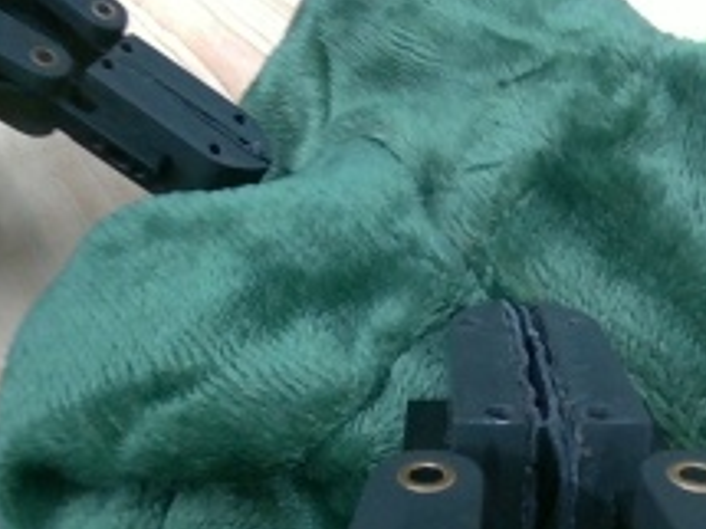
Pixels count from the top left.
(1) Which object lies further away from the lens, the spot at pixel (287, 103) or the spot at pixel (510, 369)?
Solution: The spot at pixel (287, 103).
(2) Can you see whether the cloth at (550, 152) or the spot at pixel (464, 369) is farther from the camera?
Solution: The cloth at (550, 152).
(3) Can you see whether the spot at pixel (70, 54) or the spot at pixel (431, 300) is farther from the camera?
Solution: The spot at pixel (70, 54).
